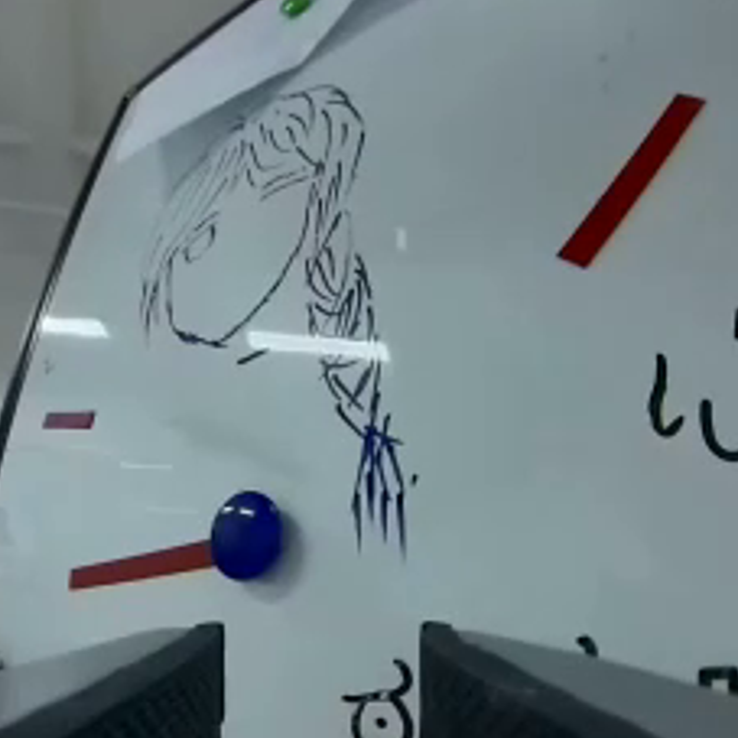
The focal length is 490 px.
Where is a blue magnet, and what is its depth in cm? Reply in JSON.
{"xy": [245, 531], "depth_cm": 15.0}
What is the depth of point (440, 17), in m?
0.229
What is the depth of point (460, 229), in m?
0.166
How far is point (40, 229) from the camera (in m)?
3.101
